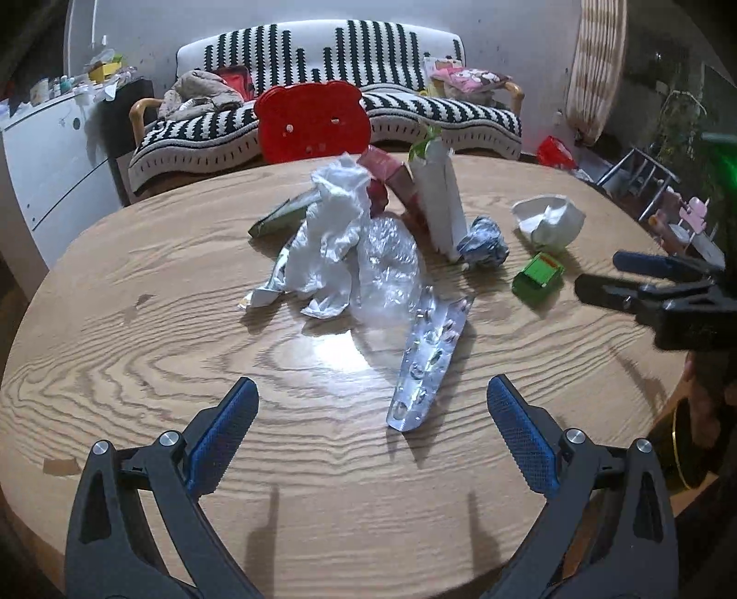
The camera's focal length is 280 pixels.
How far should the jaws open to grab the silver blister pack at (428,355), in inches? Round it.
Maybe 1 in.
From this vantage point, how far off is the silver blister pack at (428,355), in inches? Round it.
Looks like 6 in.
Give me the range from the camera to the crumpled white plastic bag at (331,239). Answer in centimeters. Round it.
The camera is 20 cm from the crumpled white plastic bag at (331,239).
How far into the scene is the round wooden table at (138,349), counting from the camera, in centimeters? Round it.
It's about 17 cm away.
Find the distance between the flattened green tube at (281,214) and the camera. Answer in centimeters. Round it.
Looks like 26 cm.
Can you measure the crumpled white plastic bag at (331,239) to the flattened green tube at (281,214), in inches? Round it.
4 in or so.
